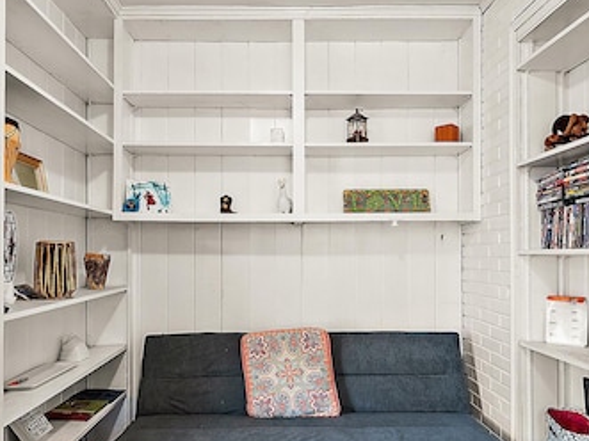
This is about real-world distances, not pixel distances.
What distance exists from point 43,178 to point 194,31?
121 cm

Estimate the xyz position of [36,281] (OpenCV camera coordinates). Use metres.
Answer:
(-1.08, 0.26, 2.06)

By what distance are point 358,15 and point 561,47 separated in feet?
3.38

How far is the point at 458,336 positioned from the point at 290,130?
1516 mm

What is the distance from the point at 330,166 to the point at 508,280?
1148mm

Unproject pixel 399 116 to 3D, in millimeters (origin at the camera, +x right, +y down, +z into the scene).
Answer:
(613, -605, 2982)

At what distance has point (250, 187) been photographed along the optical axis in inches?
116

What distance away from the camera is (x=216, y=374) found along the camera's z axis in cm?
265

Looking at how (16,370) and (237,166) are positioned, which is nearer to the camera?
(16,370)

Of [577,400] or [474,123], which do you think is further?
[474,123]

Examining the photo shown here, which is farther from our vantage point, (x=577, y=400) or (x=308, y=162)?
(x=308, y=162)

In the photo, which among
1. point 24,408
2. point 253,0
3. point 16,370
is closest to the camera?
point 24,408

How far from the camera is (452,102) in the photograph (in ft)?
9.49

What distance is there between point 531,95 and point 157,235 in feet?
6.85

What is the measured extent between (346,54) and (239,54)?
0.62m

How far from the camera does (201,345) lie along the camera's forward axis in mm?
2713

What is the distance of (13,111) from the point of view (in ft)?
6.70

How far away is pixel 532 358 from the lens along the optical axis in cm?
231

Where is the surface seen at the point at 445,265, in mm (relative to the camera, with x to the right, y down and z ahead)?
(884, 271, 2945)

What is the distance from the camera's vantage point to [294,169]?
8.79 feet

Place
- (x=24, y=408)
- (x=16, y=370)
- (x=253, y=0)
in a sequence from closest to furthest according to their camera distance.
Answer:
(x=24, y=408) < (x=16, y=370) < (x=253, y=0)

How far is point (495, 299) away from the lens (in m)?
2.52

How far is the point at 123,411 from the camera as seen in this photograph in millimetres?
2802
